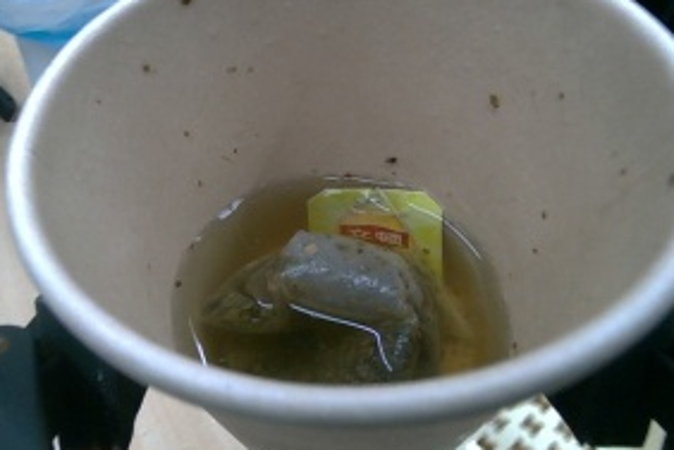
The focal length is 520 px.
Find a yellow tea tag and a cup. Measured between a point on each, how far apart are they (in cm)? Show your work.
Yellow tea tag: pixel (390, 216), depth ≈ 13.2 cm
Cup: pixel (426, 58), depth ≈ 10.0 cm
Difference in the image plane ≈ 3.2 cm
Depth difference = 13.2 − 10.0 = 3.2 cm
Distance = √(difference in the image plane² + depth difference²) = √(3.2² + 3.2²) = 4.5 cm
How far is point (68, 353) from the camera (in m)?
0.070
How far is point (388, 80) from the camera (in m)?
0.110
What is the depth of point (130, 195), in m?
0.089
